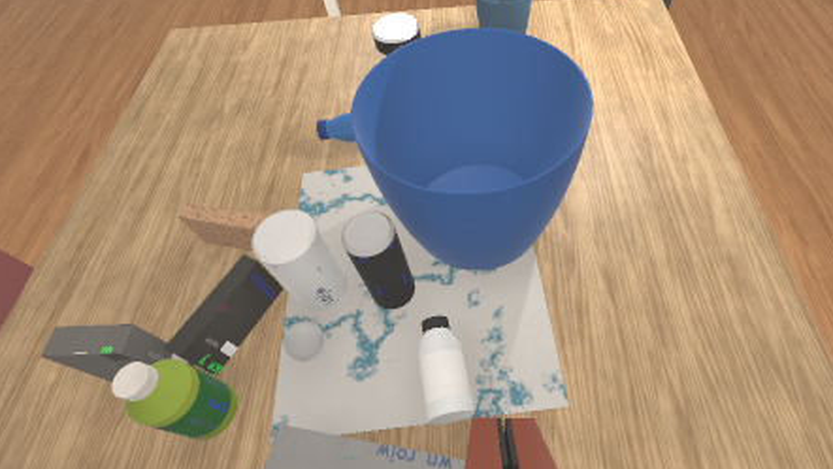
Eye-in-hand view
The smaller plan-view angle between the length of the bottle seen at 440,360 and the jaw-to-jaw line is 78 deg.
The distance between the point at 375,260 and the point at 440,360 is 11.9 centimeters.
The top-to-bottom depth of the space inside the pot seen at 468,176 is 19.1 centimeters.
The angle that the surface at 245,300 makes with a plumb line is 0 deg.
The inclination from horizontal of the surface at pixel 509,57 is 87 deg.
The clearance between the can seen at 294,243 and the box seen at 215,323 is 1.6 centimeters.
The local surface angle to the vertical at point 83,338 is 90 deg.
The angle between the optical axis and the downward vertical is 34 deg.
